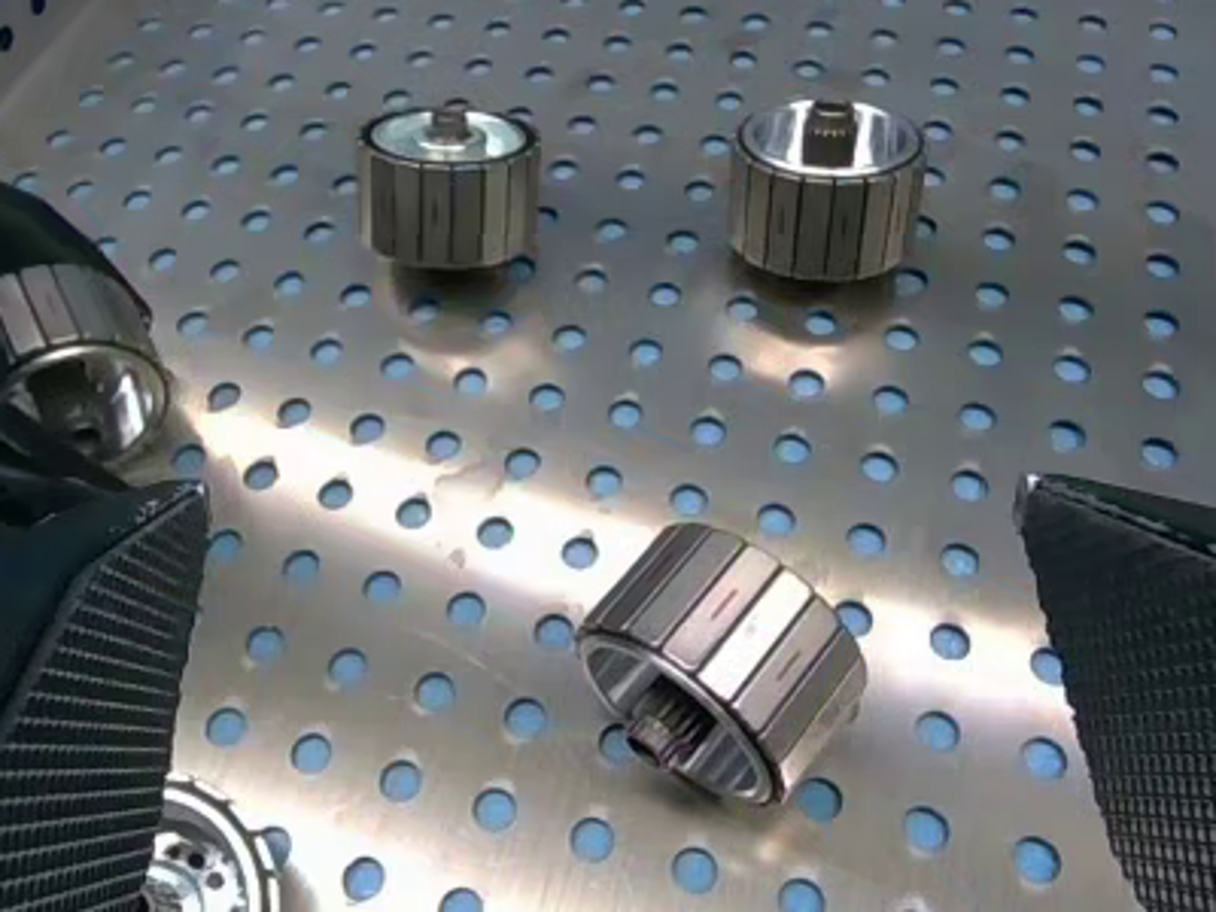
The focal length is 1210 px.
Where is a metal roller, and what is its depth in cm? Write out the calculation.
Pixel: (828, 174)
Opposite edges: (731, 191), (919, 191)
Apparent span = 919 − 731 = 188 px
Actual span ≈ 3.8 cm
Distance from the camera = focal length × actual span / apparent span = 1210 × 3.8 / 188 = 24.5 cm
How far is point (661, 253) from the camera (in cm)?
27.0
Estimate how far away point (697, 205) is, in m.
0.278
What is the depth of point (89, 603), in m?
0.076
